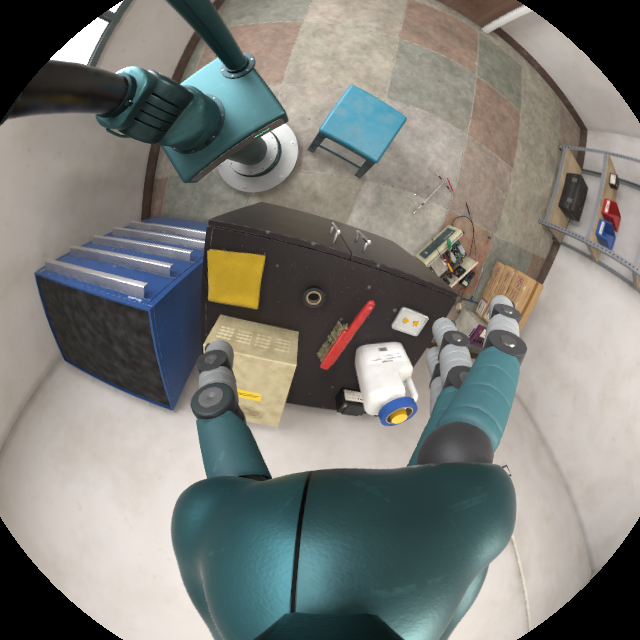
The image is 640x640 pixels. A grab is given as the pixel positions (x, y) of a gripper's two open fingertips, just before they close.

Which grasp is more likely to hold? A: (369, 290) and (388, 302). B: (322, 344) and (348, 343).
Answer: B

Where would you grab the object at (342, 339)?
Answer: [[330, 334], [350, 343]]

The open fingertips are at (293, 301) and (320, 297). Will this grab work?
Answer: No

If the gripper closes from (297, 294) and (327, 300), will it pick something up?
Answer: Yes

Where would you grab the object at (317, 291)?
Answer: [[298, 295], [327, 294]]

